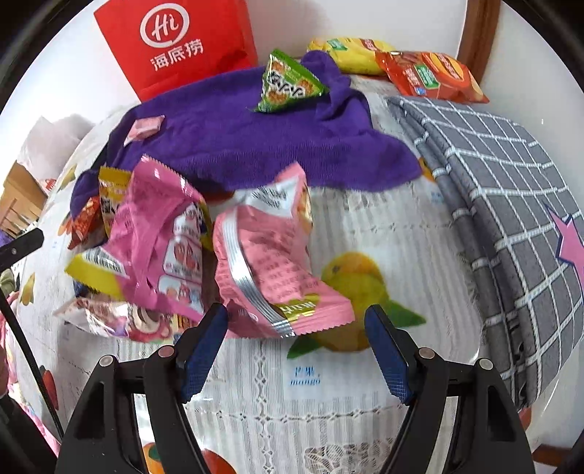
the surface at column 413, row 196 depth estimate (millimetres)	162
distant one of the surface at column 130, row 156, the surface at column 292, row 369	surface at column 130, row 156
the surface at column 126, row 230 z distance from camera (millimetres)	104
